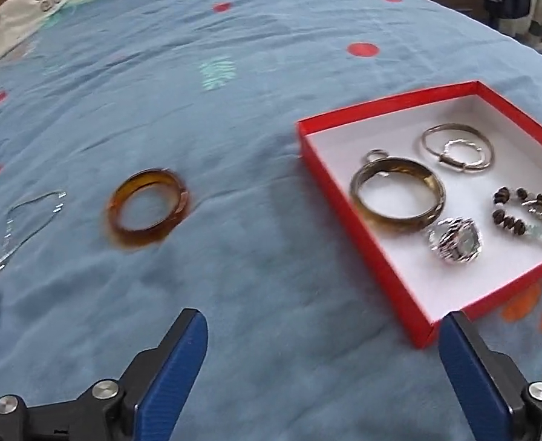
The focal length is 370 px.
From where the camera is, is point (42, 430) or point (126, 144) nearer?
point (42, 430)

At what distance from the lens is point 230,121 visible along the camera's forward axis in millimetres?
379

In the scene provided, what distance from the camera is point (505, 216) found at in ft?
0.820

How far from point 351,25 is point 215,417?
0.578 m

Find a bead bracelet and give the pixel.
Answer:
(536, 209)

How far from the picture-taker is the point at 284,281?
0.241 m

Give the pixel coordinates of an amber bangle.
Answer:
(149, 208)

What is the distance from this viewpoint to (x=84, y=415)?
6.7 centimetres

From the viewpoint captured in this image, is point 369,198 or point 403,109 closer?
point 369,198

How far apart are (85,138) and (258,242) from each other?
28.9cm

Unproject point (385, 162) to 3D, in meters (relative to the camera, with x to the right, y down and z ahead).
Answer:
(0.096, -0.049, 0.300)

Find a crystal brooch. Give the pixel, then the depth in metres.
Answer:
[455, 241], 0.234 metres

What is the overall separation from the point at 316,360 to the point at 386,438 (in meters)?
0.062

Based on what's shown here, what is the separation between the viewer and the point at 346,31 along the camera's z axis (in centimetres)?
52.5

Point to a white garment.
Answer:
[23, 12]

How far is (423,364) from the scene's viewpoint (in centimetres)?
19.0

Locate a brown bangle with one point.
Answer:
(397,196)

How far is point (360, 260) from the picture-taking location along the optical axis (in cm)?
24.1

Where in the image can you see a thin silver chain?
(11, 245)

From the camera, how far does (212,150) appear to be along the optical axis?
1.144ft

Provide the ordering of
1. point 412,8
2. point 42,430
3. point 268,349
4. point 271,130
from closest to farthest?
point 42,430 < point 268,349 < point 271,130 < point 412,8

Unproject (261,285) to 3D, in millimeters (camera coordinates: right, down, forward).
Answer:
(-7, 43, 243)

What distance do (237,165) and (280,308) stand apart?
14.6 centimetres
